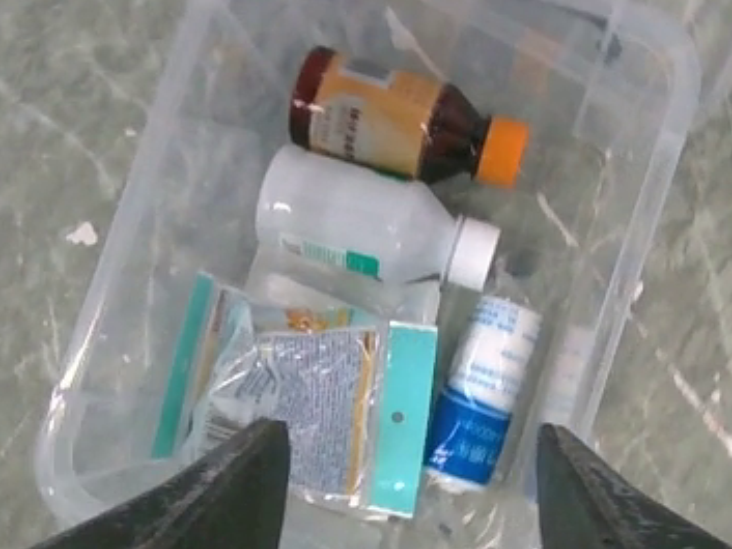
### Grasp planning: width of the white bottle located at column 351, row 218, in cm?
Probably around 4.1 cm.

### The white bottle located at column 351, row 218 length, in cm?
9.9 cm or so.

